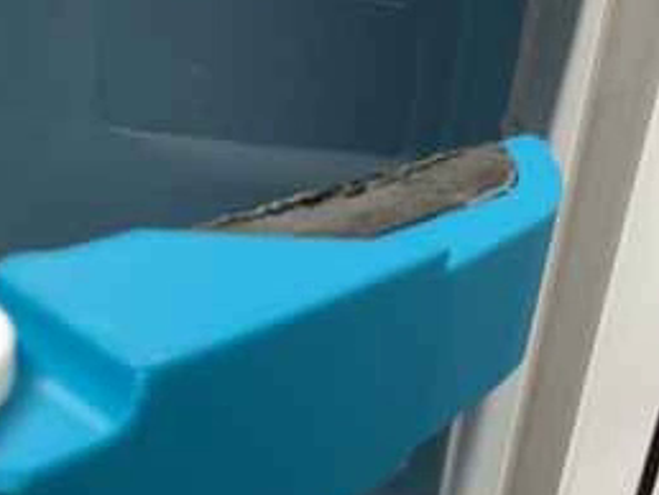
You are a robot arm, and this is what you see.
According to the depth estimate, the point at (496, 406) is 0.314m from the camera.
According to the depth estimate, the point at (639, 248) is 0.244m from the camera.
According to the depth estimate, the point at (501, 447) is 0.304m from the camera.
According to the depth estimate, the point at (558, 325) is 0.271m from the camera.
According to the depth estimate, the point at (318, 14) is 0.450m from the camera.
